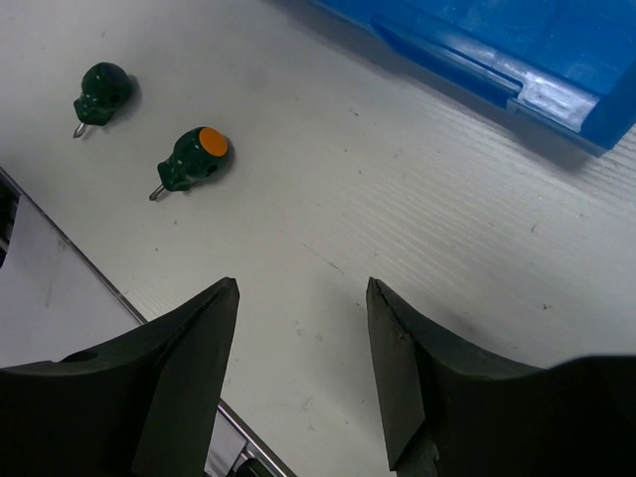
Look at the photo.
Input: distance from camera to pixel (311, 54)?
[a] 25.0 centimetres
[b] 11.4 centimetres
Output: [a]
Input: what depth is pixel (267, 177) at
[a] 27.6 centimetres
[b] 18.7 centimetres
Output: [a]
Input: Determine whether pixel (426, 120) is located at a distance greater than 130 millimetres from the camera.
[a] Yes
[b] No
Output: [a]
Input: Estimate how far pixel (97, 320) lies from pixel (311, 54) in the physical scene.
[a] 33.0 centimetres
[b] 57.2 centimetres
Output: [a]
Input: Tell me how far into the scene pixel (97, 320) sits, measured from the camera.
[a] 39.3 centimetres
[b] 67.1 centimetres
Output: [a]
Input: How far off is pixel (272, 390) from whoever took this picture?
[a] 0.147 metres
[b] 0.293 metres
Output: [b]
